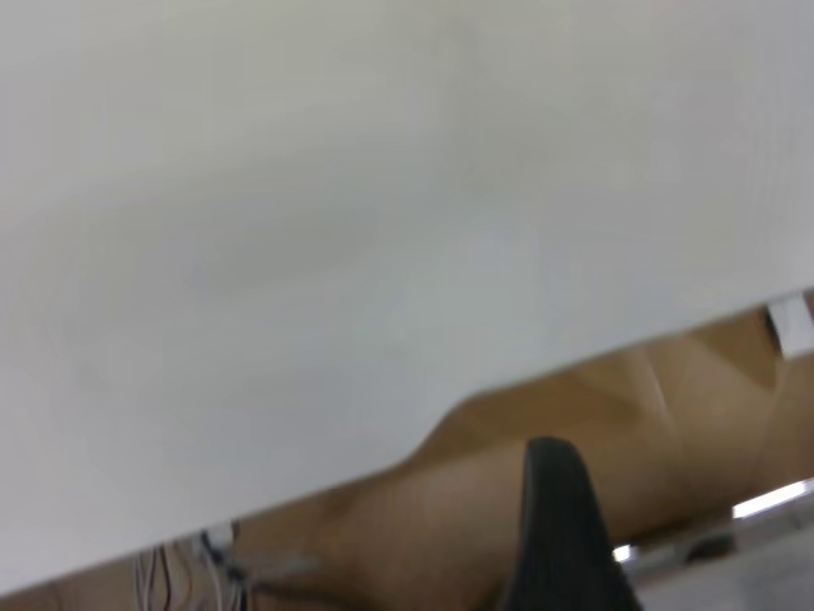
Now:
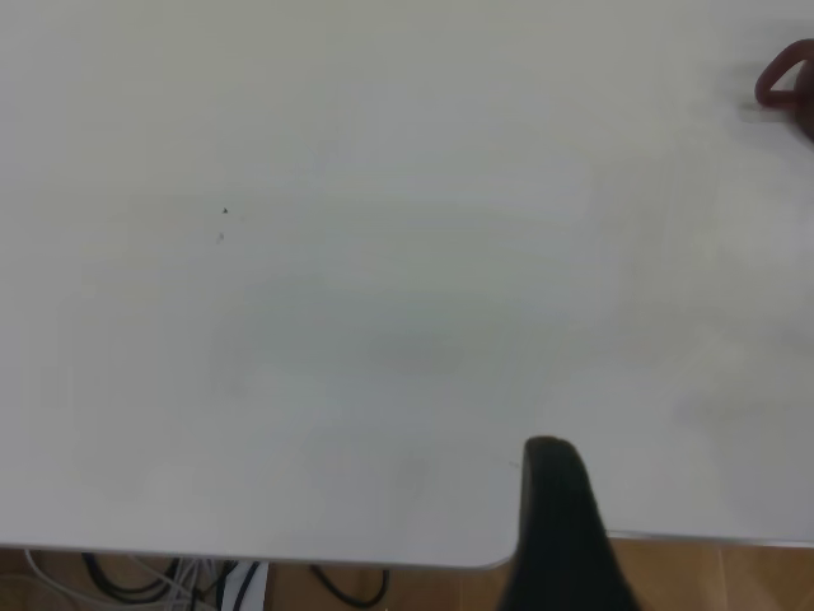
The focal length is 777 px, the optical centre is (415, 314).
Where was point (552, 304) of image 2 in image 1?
[386, 177]
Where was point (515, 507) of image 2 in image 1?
[413, 397]
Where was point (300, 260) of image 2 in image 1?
[100, 216]
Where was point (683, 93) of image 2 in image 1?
out of view
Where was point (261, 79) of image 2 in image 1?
out of view
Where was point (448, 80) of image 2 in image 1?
out of view
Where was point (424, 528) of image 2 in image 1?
[331, 451]
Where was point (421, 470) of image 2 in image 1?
[310, 395]
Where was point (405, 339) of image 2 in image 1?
[246, 266]
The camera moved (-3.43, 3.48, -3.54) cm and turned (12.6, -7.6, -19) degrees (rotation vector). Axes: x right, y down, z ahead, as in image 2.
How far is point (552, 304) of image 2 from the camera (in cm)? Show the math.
Match in image 1: (386, 177)
Lens distortion: small
With the camera's turn undone = (386, 177) rotated by (-12.6, 7.6, 19) degrees = (505, 361)
Parallax in y = 361 - 304 = 57 px
Pixels from centre = 361 - 314 = 47 px
Depth = (focal length × move down - pixels from centre × move ahead) / parallax = (777 × 3.48 - 47 × (-3.54)) / 57 = (2703.96 - (-166.38)) / 57 = 2870.34 / 57 = 50.4 cm
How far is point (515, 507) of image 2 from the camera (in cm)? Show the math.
Match in image 1: (413, 397)
Lens distortion: small
With the camera's turn undone = (413, 397) rotated by (-12.6, 7.6, 19) degrees = (460, 587)
Parallax in y = 587 - 507 = 80 px
Pixels from centre = 587 - 314 = 273 px
Depth = (focal length × move down - pixels from centre × move ahead) / parallax = (777 × 3.48 - 273 × (-3.54)) / 80 = (2703.96 - (-966.42)) / 80 = 3670.38 / 80 = 45.9 cm
